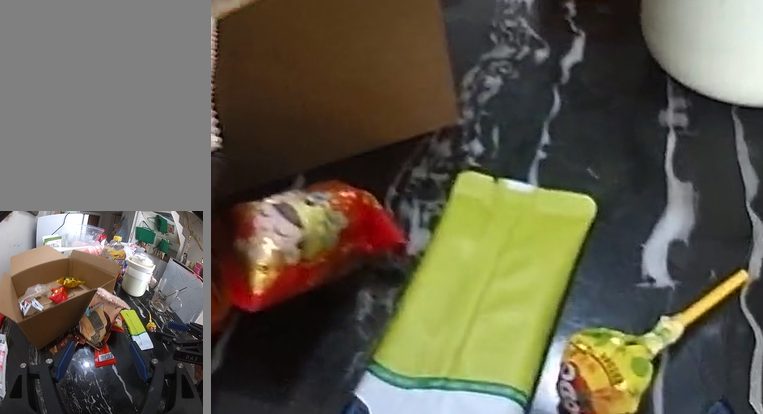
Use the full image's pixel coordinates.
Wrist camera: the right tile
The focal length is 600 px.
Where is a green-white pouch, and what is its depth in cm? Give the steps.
Position in the image: (475, 329)
Edges: (386, 329), (538, 378)
Apparent span = sqrt((538 - 386)^2 + (378 - 329)^2) = 160 px
True span ≈ 4.9 cm
Depth = focal length * true span / apparent span = 600 * 4.9 / 160 = 18.4 cm
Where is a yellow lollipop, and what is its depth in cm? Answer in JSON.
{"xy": [611, 368], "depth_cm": 15.2}
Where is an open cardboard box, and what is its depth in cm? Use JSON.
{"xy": [319, 77], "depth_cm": 21.0}
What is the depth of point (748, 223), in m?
0.212
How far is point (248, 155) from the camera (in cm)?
22.3
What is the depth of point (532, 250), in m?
0.201
